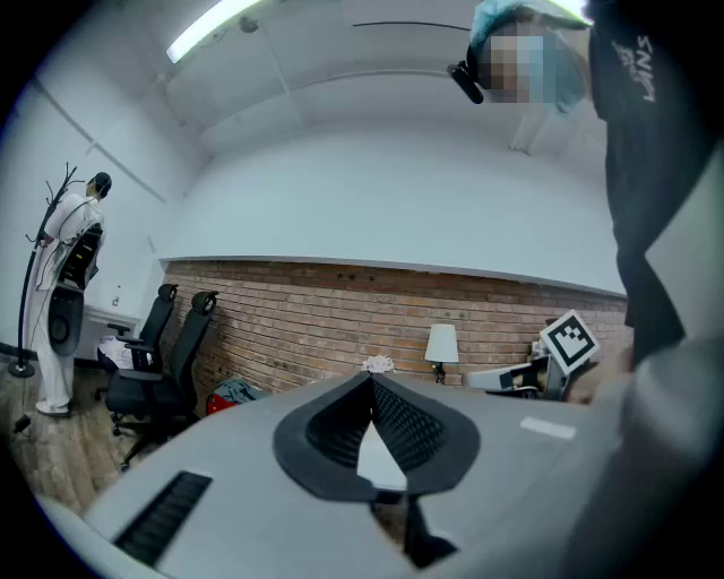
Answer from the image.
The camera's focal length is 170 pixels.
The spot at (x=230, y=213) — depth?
1.207 m

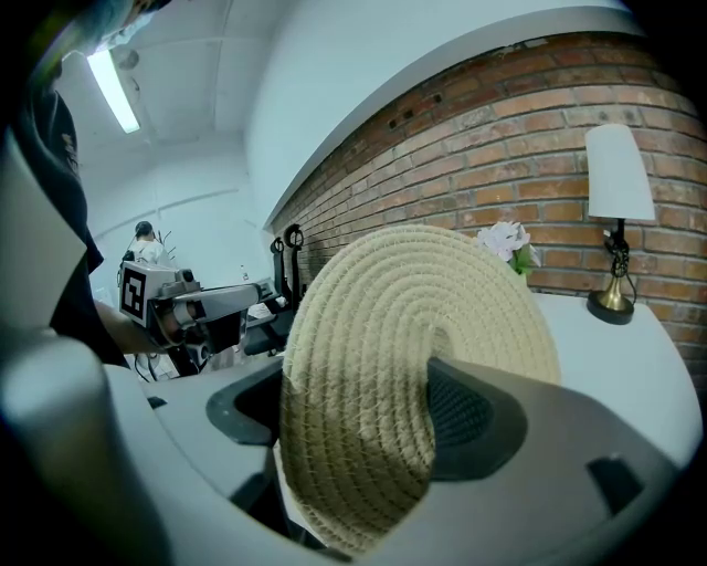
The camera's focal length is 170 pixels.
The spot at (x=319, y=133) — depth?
0.618 m

